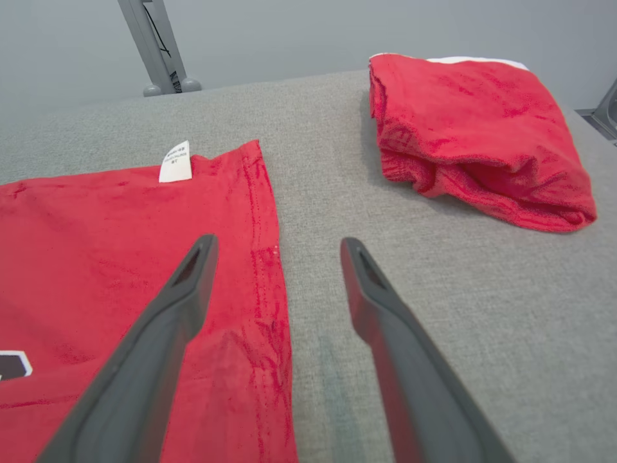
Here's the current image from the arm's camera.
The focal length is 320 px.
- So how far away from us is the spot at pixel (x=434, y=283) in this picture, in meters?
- 0.184 meters
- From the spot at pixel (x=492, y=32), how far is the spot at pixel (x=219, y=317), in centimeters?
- 73.5 centimeters
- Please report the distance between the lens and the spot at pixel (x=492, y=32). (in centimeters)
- 61.2 centimeters
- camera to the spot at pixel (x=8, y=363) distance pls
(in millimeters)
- 152 millimeters
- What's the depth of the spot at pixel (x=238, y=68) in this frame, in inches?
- 23.8 inches
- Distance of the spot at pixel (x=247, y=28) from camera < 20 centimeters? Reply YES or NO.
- NO
